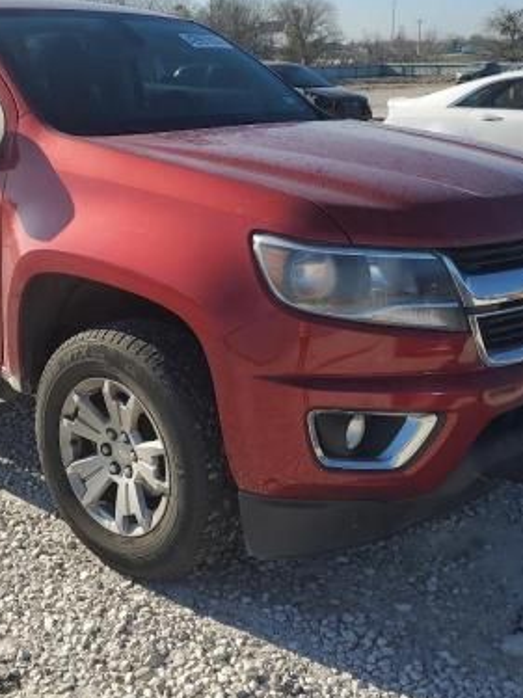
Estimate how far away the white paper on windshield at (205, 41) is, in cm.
442.2
